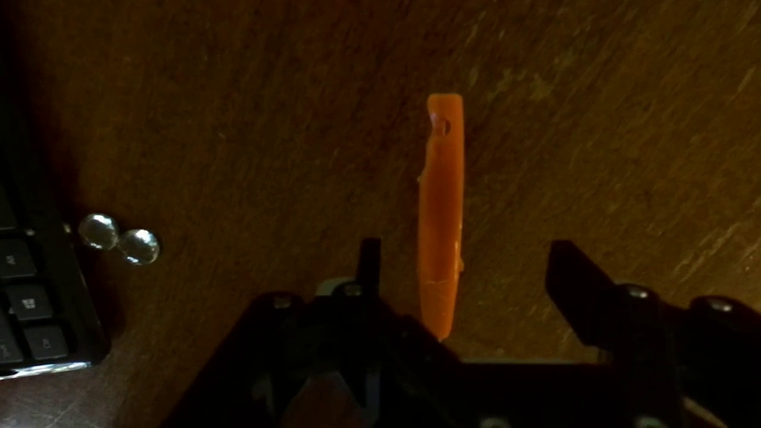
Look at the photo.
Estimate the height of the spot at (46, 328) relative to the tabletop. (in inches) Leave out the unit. 0.7
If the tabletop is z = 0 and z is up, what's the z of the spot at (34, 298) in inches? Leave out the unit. 0.7
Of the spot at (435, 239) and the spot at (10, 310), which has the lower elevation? spot at (10, 310)
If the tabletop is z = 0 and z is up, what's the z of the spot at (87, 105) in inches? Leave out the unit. 0.0
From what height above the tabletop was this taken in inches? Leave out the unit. 7.9
